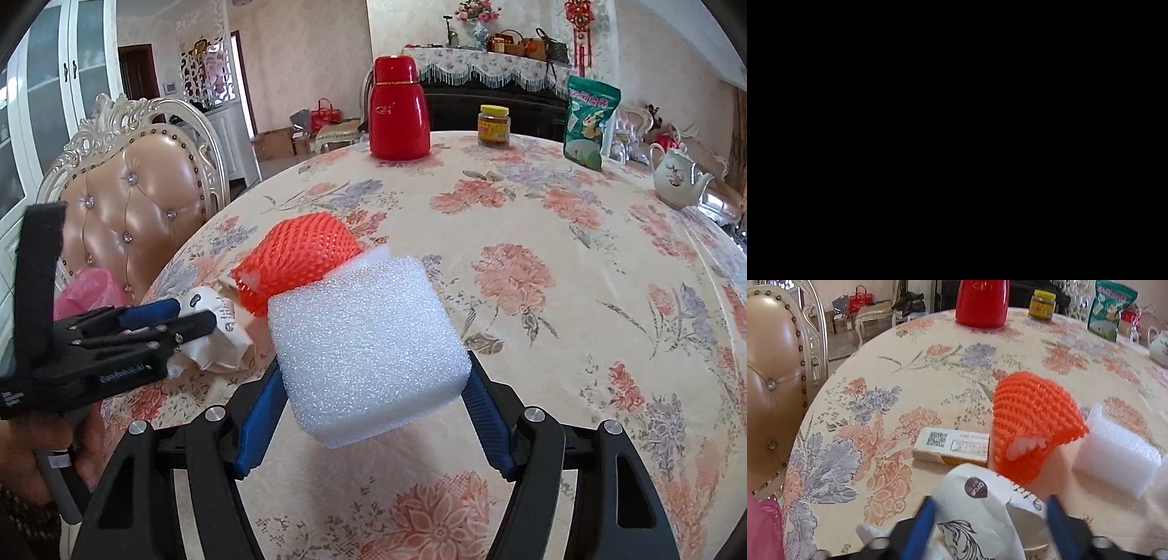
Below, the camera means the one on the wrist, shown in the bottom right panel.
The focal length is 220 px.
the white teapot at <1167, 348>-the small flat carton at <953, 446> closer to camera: small flat carton
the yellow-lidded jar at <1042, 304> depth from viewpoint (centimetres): 62
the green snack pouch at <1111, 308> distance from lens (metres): 0.61
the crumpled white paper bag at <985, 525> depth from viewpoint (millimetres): 114
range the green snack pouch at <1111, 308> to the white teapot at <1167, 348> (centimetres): 27
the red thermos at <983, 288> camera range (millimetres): 435
